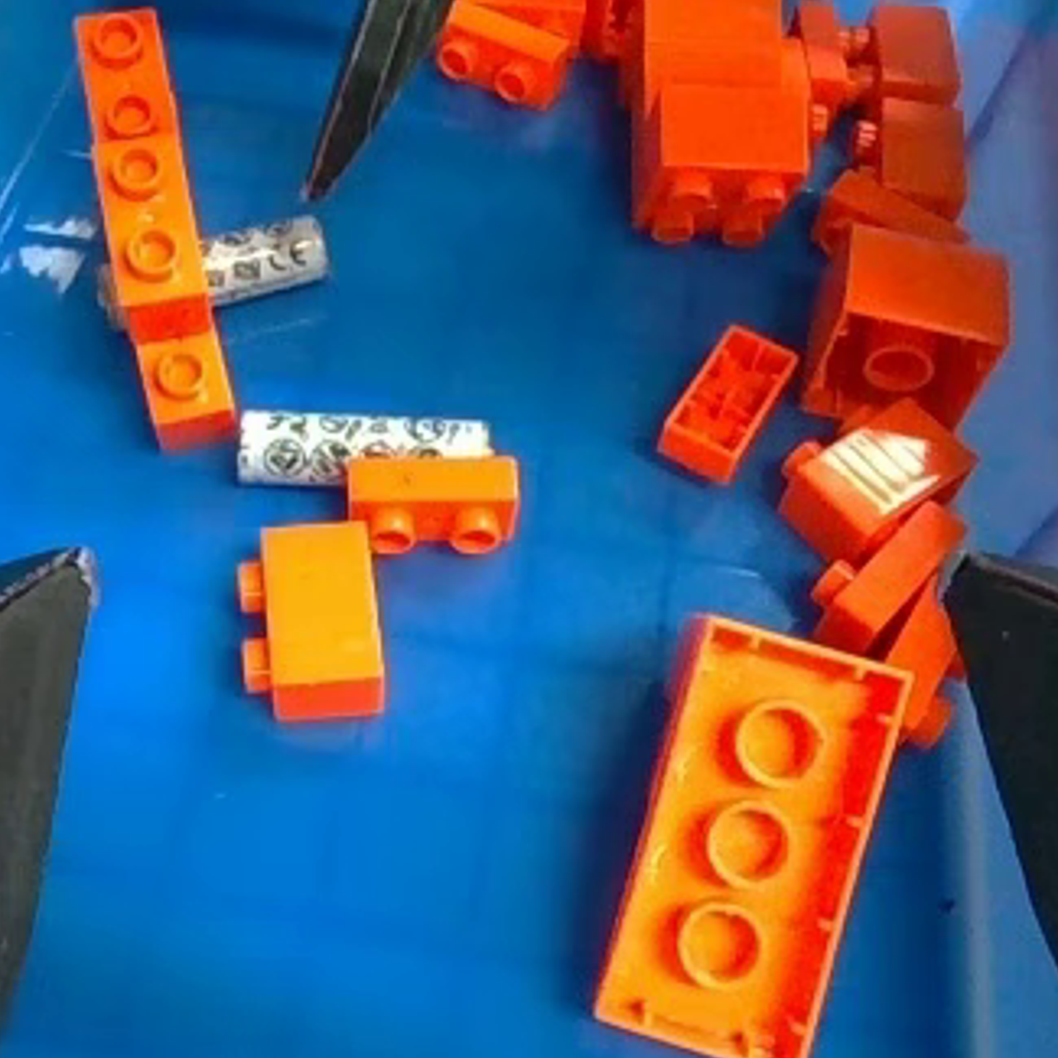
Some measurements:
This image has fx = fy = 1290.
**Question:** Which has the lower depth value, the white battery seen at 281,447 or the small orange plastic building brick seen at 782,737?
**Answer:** Comparing how far the white battery seen at 281,447 and the small orange plastic building brick seen at 782,737 are from the camera, the nearer is the small orange plastic building brick.

